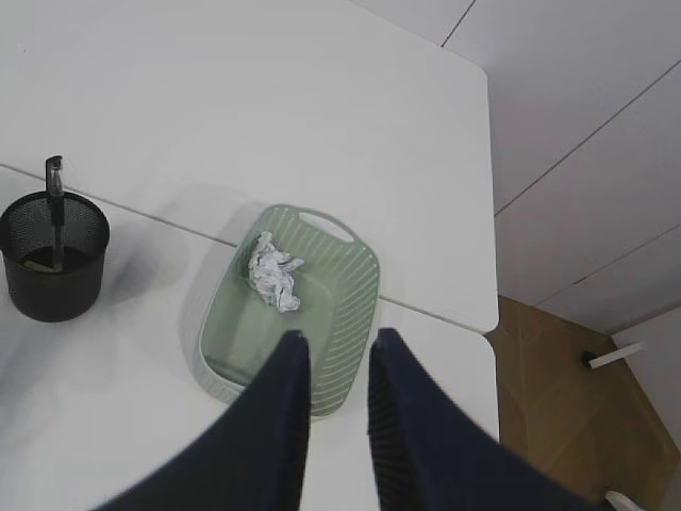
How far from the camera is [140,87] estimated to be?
0.685 meters

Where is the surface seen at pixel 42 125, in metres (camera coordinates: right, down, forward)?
(-0.345, -0.125, 0.604)

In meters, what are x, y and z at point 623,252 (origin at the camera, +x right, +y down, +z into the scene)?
(0.773, 0.050, 1.453)

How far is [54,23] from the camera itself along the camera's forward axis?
68.3 cm

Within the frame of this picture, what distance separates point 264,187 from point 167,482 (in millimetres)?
629

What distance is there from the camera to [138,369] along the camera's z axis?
0.509 metres

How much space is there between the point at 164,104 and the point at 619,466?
1607 mm

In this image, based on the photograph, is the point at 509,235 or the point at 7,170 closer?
the point at 7,170

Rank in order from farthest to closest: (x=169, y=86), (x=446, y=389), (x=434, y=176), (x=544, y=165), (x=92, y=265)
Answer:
(x=544, y=165) > (x=434, y=176) > (x=169, y=86) > (x=446, y=389) > (x=92, y=265)

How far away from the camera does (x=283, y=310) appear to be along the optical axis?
1.846 ft

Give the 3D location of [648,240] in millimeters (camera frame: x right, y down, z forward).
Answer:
(810, 15, 1396)

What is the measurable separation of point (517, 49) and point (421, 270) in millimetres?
552

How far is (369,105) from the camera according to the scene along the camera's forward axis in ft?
2.796

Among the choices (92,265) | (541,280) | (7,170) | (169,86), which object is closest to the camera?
(92,265)

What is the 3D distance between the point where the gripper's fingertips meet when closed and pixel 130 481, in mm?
429

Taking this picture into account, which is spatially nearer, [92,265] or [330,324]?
[92,265]

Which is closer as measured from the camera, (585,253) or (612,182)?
(612,182)

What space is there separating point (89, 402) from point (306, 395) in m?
0.451

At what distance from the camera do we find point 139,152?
0.635m

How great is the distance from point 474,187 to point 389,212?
183 mm

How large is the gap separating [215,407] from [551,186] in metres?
1.045

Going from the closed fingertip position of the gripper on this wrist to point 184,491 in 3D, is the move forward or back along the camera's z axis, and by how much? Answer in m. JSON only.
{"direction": "back", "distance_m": 0.059}

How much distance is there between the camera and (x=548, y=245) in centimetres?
148.0

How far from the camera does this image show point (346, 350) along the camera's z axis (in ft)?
1.807

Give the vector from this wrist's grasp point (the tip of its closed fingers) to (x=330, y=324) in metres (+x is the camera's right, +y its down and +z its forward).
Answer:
(-0.013, 0.080, 0.492)

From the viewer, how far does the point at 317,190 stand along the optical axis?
71.6 cm

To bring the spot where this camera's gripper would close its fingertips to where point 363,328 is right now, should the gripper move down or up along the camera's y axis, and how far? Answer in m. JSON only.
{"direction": "down", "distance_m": 0.072}
